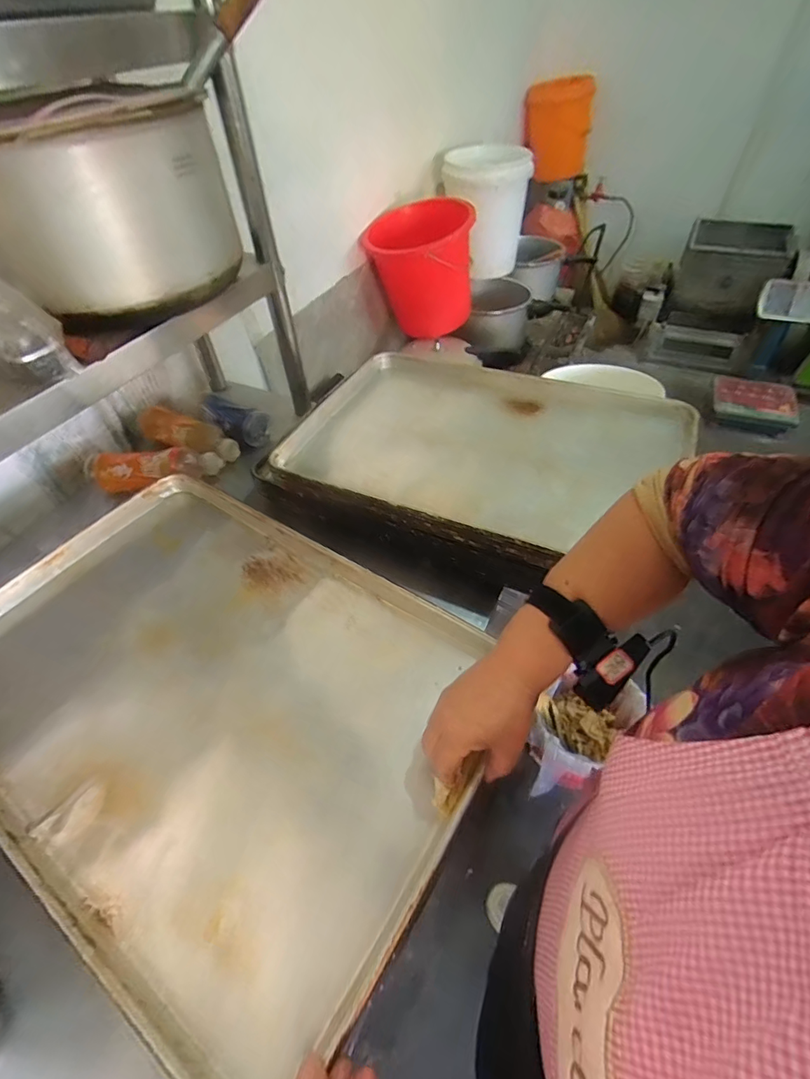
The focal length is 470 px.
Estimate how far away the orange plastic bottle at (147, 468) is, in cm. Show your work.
Edge pixels: (88, 475), (225, 465)
Real size ≈ 24.5 cm
Size in the image = √((225 − 88)² + (475 − 465)²) = 137 px
Distance = focal length × real size ÷ size in the image = 470 × 24.5 ÷ 137 = 84.1 cm
